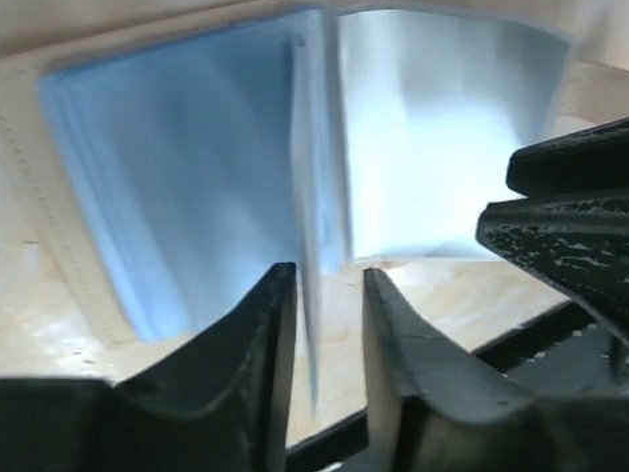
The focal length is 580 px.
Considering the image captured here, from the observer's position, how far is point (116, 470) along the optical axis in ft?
0.142

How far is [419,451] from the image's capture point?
0.212 ft

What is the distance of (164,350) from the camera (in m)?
0.207

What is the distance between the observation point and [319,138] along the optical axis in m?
0.172

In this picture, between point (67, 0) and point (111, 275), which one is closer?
point (67, 0)

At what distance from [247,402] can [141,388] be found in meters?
0.015

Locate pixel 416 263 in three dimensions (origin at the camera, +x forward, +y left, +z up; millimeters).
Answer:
(233, -41, -11)

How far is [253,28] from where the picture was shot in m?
0.143

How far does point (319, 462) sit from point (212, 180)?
0.666 ft

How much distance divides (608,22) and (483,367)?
15.7cm

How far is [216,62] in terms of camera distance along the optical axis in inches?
5.67

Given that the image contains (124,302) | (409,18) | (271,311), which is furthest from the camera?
(124,302)

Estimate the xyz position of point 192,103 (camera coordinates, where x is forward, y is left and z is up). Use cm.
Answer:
(14.9, 3.2, 3.4)

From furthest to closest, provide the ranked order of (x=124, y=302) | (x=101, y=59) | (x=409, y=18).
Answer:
(x=124, y=302) > (x=409, y=18) > (x=101, y=59)

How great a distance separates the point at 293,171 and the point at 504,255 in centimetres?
6.7

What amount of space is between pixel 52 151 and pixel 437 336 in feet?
0.349

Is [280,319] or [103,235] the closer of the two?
[280,319]

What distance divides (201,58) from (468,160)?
99 millimetres

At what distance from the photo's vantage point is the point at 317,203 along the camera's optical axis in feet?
0.616

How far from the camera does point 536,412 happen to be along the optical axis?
1.49 inches

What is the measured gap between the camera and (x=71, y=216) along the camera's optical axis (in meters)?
0.160

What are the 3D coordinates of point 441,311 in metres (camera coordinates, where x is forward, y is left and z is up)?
(0.264, -0.058, -0.034)
